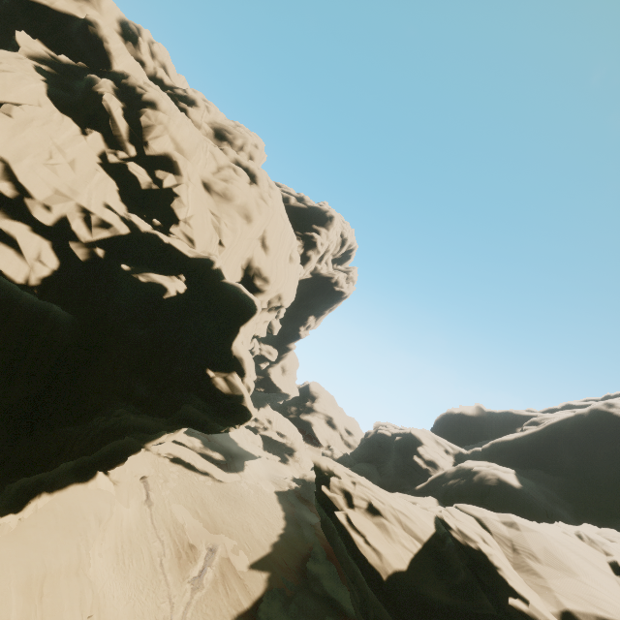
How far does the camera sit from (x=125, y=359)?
12898mm

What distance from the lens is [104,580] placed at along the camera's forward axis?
23.4 metres

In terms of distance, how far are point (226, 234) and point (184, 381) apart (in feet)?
33.2

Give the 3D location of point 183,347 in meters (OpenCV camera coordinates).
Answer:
(-5.58, 1.65, 13.68)

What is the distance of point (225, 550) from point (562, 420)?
1890 inches

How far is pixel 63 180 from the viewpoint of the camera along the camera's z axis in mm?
13945

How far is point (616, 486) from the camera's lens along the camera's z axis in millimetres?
36750

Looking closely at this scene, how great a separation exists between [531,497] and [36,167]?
49.8m

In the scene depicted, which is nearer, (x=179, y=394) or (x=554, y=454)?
(x=179, y=394)

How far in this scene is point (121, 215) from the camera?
1505 cm

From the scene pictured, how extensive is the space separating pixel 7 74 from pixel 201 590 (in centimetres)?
3875

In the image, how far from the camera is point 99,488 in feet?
91.9

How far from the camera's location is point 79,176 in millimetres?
15141

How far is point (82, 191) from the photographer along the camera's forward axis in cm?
1423

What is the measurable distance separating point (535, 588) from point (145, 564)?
2932 cm

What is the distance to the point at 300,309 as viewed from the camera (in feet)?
195

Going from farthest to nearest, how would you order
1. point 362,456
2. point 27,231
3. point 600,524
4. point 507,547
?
point 362,456 > point 600,524 > point 507,547 > point 27,231

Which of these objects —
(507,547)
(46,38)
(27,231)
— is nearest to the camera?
(27,231)

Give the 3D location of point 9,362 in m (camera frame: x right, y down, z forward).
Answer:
(-11.79, 2.07, 12.15)

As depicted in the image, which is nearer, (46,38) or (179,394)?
(179,394)

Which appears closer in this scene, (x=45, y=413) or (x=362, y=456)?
(x=45, y=413)

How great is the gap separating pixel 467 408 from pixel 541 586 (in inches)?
2514

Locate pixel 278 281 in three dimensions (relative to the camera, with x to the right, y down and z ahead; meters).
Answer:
(-2.82, -2.56, 27.72)
